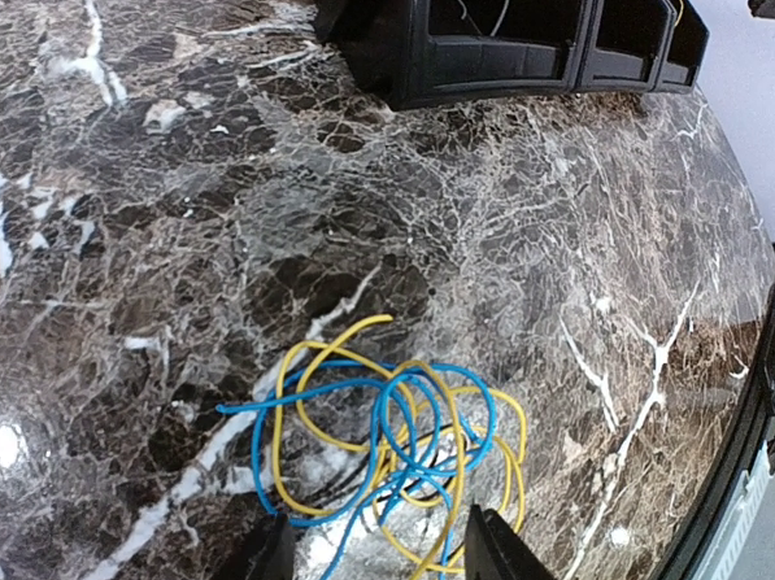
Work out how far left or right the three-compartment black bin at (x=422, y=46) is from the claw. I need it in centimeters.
Right by 1.5 cm.
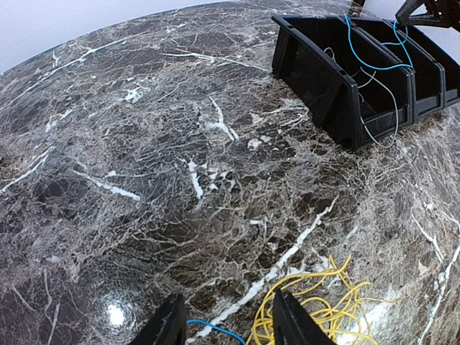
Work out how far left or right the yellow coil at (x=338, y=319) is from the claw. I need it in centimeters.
Right by 9.1 cm.
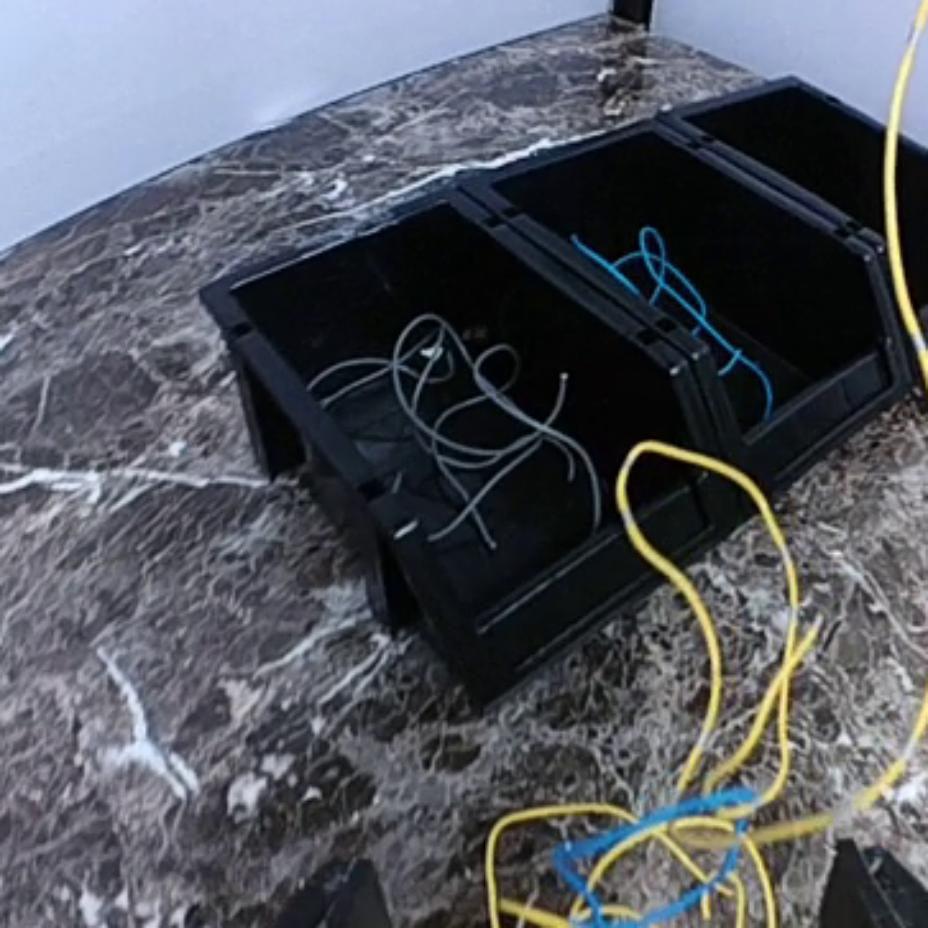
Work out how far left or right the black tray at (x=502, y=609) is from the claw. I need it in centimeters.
Left by 2.9 cm.
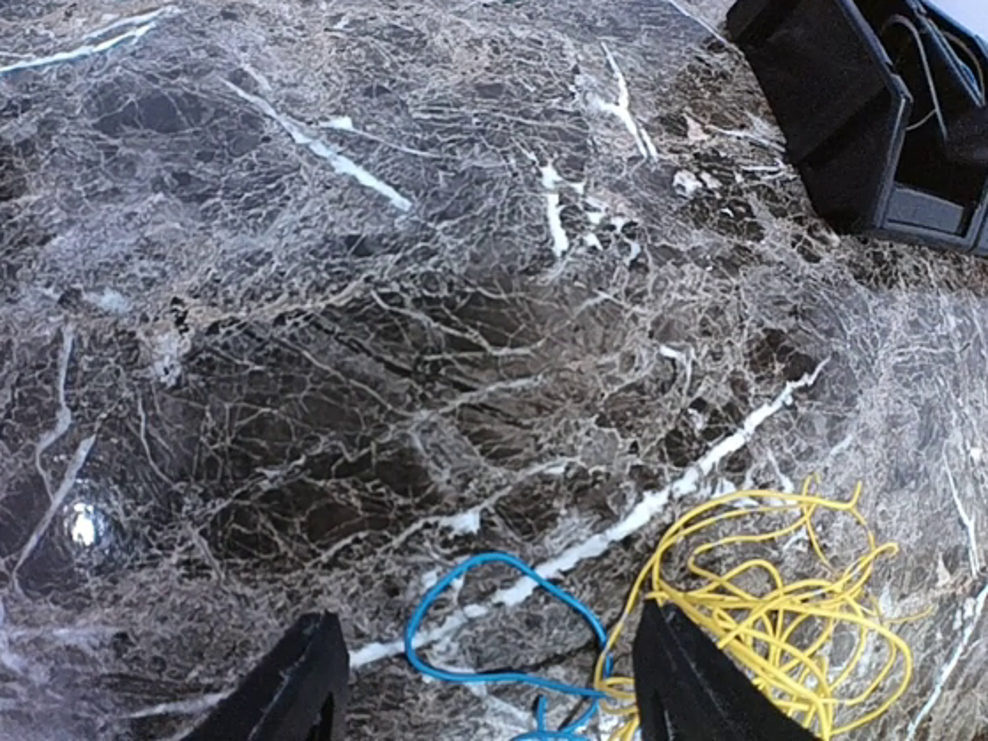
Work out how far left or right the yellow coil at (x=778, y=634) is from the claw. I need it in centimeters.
Right by 10.3 cm.
